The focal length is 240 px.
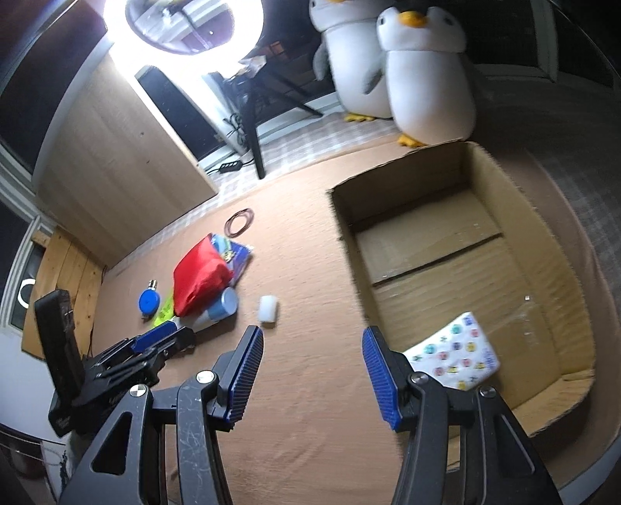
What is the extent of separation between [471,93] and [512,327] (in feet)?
0.868

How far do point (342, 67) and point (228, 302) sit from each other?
1.272ft

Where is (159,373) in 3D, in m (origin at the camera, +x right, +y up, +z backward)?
(-0.251, -0.171, -0.311)

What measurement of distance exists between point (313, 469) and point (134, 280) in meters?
0.555

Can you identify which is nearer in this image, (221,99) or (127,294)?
(221,99)

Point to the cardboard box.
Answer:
(543,248)

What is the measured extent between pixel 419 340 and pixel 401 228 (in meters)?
0.116

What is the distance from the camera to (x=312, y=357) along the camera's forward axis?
229mm

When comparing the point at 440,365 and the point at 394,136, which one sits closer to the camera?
the point at 440,365

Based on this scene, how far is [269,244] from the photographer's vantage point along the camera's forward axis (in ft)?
1.039

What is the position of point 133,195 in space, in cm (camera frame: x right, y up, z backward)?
(-40.8, 16.9, -41.8)

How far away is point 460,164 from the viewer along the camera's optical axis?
20.9 cm

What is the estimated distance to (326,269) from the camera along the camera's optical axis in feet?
0.869

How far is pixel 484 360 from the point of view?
13.2 centimetres

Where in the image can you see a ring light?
(193, 23)

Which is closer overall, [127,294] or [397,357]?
[397,357]

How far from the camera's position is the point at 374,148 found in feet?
1.040

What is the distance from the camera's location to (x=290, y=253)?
29.6 cm

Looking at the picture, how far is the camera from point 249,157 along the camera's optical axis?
453 mm
